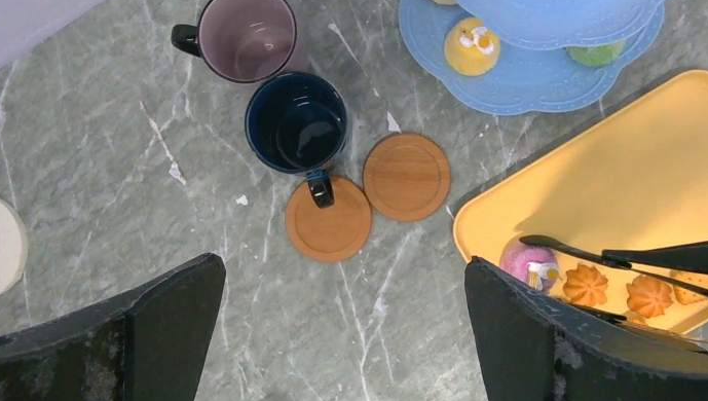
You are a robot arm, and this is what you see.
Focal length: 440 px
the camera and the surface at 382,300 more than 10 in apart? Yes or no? yes
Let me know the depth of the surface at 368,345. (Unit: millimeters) 462 mm, roughly.
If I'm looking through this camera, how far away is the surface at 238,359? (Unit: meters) Its depth is about 0.472 m.
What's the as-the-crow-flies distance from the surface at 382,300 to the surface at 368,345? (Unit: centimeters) approx 5.0 cm
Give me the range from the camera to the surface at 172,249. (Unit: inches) The depth is 18.9 in.
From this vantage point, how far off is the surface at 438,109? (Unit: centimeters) It's about 46.3 cm away.
